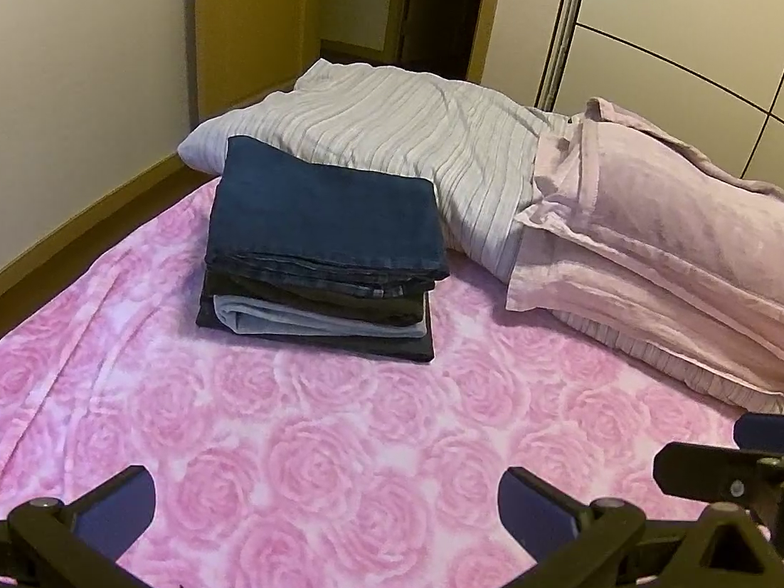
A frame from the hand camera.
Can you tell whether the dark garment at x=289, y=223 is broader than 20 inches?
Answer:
no
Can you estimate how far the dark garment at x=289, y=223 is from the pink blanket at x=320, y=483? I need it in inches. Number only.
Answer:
13
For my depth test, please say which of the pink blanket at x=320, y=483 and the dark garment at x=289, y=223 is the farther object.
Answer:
dark garment
